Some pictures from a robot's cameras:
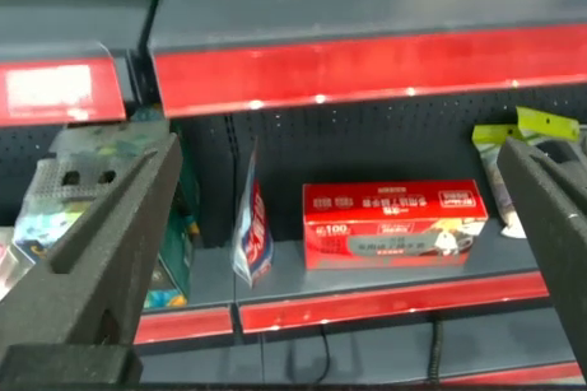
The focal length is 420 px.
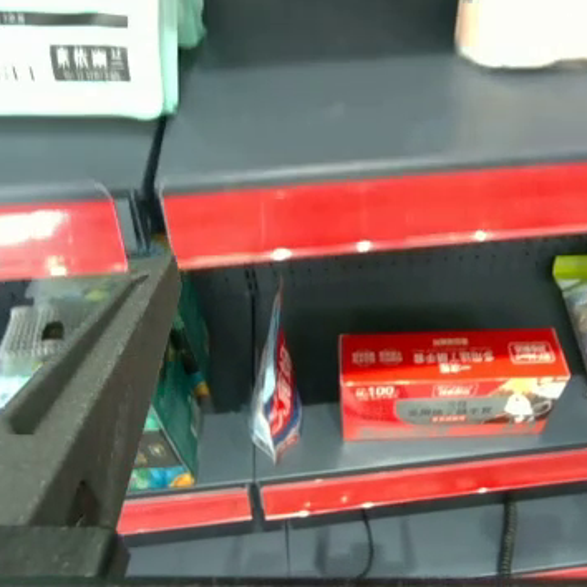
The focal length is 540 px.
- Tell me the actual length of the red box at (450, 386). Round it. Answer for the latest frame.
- about 0.24 meters
